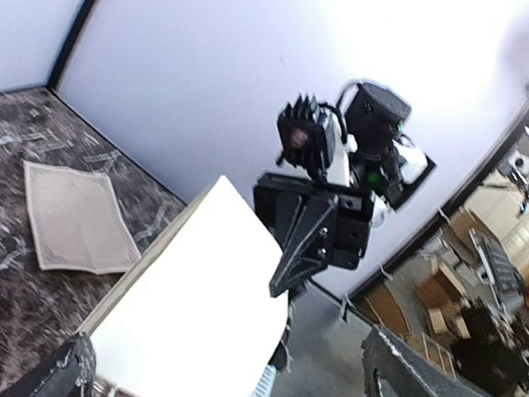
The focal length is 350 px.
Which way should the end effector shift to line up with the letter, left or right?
left
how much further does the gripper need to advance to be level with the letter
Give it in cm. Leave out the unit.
6.6
